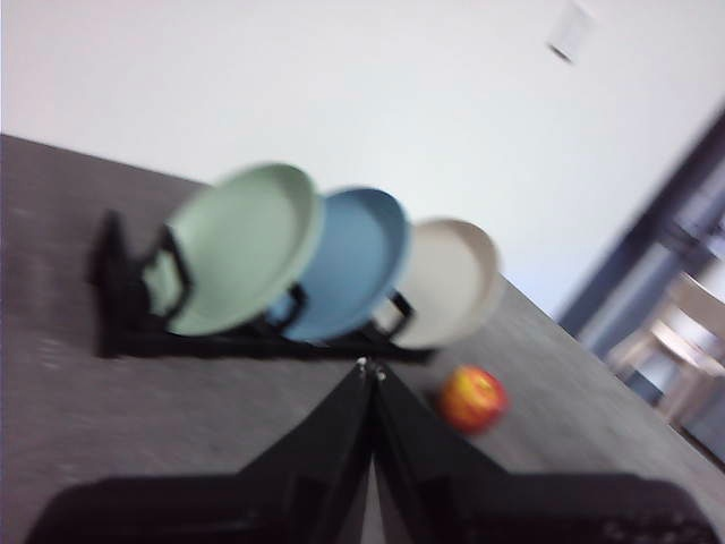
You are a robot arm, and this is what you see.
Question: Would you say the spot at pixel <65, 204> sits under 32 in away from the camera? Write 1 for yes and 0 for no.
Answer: 1

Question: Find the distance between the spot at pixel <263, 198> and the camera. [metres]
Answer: Its depth is about 0.539 m.

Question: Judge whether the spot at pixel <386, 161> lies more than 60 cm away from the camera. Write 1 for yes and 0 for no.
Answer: 1

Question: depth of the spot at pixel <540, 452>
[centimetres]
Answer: 62.6 cm, roughly.

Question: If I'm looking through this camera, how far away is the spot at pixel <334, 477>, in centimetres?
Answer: Its depth is about 8.0 cm.

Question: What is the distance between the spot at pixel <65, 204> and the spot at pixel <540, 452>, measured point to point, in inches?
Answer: About 25.1 in, straight-line.

